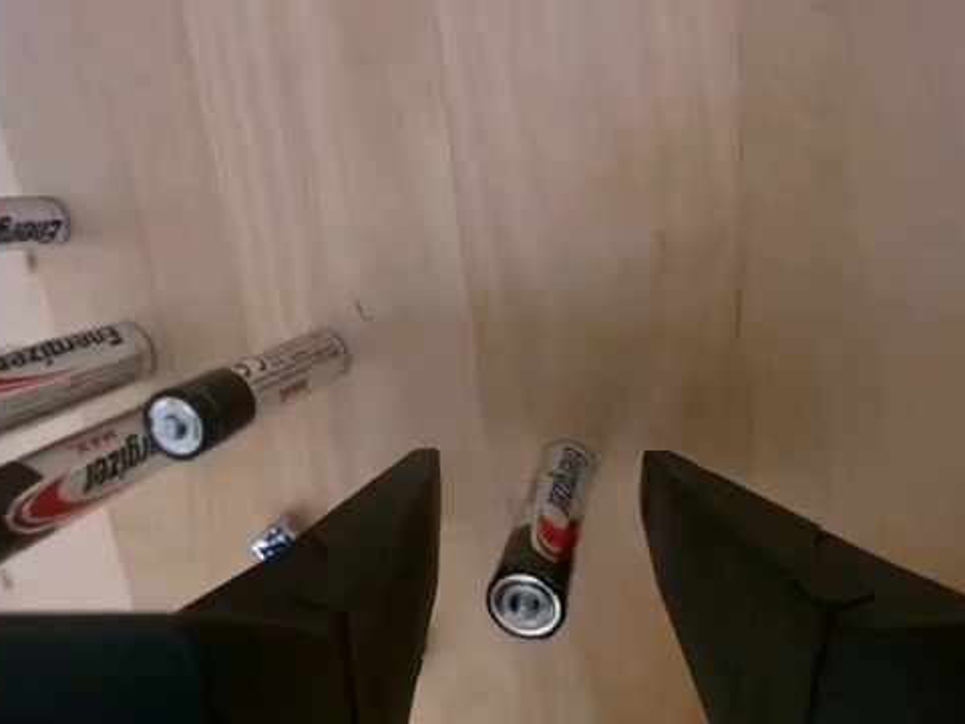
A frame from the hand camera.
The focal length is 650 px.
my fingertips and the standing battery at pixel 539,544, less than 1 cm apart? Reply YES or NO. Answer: NO
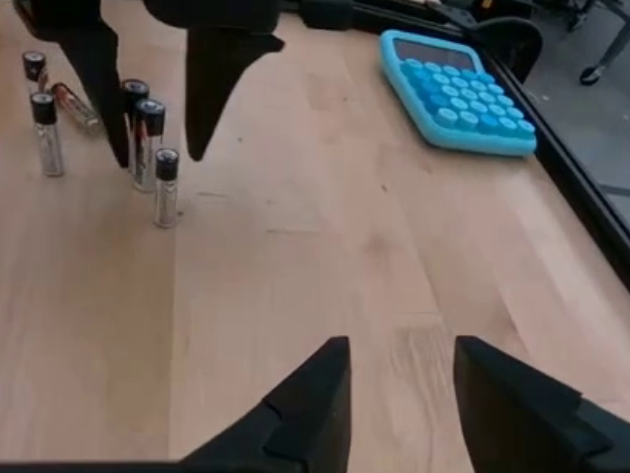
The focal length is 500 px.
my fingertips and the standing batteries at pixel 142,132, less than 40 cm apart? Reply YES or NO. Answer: YES
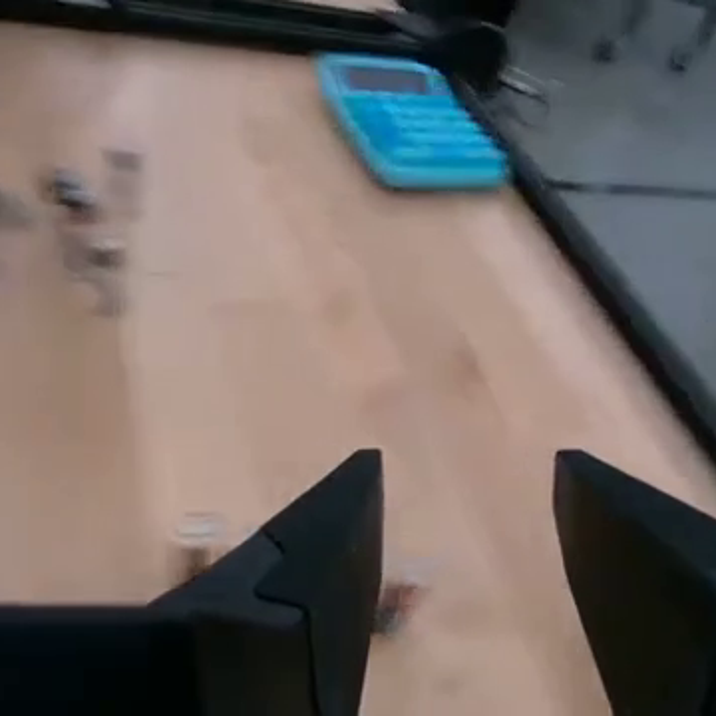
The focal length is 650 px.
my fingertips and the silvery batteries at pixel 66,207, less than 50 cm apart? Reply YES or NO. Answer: YES
